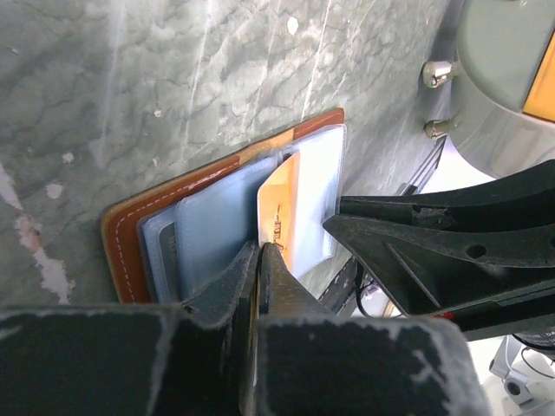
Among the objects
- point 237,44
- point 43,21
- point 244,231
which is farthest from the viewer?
point 244,231

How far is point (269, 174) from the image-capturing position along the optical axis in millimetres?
149

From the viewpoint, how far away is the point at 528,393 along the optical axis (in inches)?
27.96

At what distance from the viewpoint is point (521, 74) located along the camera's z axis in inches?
11.14

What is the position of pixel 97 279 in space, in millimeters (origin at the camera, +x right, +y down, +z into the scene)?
(-55, 21, 104)

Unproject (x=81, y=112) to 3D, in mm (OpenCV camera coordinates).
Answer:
(-48, -24, 84)

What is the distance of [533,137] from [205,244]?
33.1cm

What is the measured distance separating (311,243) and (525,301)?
11.3 cm

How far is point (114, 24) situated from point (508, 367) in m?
0.925

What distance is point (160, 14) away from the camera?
0.302 ft

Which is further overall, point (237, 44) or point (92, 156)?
point (237, 44)

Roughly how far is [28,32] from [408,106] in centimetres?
34.1

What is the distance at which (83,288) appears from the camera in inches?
3.98

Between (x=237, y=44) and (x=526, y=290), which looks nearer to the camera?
(x=237, y=44)

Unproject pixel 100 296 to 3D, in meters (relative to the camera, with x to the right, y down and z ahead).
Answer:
(-0.056, 0.028, 0.107)

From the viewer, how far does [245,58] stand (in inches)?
4.94

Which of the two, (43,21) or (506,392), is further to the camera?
(506,392)

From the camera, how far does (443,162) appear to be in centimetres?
68.0

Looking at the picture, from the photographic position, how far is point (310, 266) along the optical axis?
0.717 feet

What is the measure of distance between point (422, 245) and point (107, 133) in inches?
6.08

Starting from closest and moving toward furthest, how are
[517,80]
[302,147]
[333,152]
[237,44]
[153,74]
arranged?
[153,74]
[237,44]
[302,147]
[333,152]
[517,80]

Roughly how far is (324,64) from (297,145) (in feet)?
0.151

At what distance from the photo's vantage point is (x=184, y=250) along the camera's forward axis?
0.118 meters
